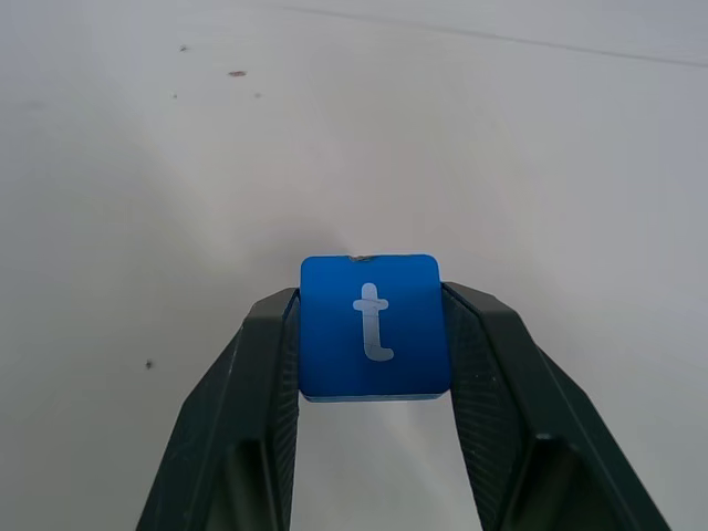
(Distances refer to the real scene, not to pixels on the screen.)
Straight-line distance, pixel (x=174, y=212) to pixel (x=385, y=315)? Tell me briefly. The estimated distance from pixel (x=385, y=315) to pixel (x=174, y=212) is 0.089 m.
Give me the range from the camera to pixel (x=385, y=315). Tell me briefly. The z-distance from the camera to pixel (x=385, y=315) is 0.093 m.
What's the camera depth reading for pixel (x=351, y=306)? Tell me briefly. Measured from the camera, pixel (x=351, y=306) is 0.094 m away.
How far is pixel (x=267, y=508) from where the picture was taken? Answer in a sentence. Relative to the camera, pixel (x=267, y=508) sits at a depth of 0.064 m.
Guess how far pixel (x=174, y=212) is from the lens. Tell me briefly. Along the camera's viewing axis, pixel (x=174, y=212) is 0.146 m out.
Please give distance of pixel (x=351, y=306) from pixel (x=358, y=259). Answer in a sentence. Measured point to point, pixel (x=351, y=306) and pixel (x=358, y=259) are 0.012 m apart.
